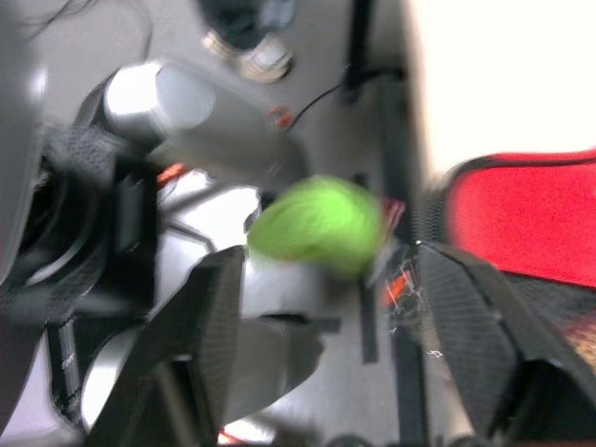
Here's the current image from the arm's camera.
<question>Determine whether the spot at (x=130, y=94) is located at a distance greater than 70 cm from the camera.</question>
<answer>No.</answer>
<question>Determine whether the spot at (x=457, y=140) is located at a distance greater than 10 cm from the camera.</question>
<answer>Yes.</answer>
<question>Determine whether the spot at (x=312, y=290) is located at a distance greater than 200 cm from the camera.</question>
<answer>No.</answer>
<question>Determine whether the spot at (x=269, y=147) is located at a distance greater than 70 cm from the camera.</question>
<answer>No.</answer>
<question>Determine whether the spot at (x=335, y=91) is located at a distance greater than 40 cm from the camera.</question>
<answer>Yes.</answer>
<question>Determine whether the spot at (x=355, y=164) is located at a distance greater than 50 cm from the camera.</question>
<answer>Yes.</answer>
